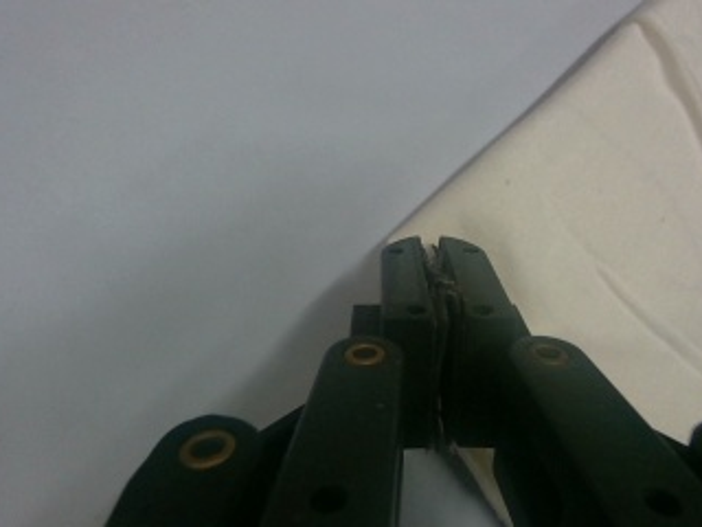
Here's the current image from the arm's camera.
So how far away from us is the white fabric near x=663, y=220 in this picture, in cm? Reply in plain English.

The distance from the camera to the white fabric near x=663, y=220 is 12.4 centimetres.

Now determine: the surface at x=347, y=117 or the surface at x=501, y=293, which is farther from the camera? Reply in plain English.

Out of the surface at x=347, y=117 and the surface at x=501, y=293, the one further from the camera is the surface at x=347, y=117.

please estimate depth for the surface at x=295, y=323
Report lengths in cm. Reply in plain English.

The estimated depth of the surface at x=295, y=323 from the camera is 10.6 centimetres.

Estimate the real-world distance between the white fabric near x=663, y=220 and the surface at x=295, y=323. Report lengths in cm. Reply in plain English.

Between the white fabric near x=663, y=220 and the surface at x=295, y=323, the distance is 10.2 centimetres.

Guess how far the surface at x=409, y=130 is from the lens. Report lengths in cm. Reply in plain English.

The camera is separated from the surface at x=409, y=130 by 13.1 centimetres.

Estimate the camera's range to the surface at x=617, y=440. Report lengths in cm. Reply in plain English.

The photo places the surface at x=617, y=440 at a depth of 5.2 centimetres.

Estimate depth: the surface at x=330, y=262. Report lengths in cm. Reply in plain English.

In camera coordinates, the surface at x=330, y=262 has a depth of 11.3 centimetres.

From this vantage point, how far off is the surface at x=349, y=51, in cm? Reply in plain English.

Looking through the camera, the surface at x=349, y=51 is about 14.3 centimetres away.

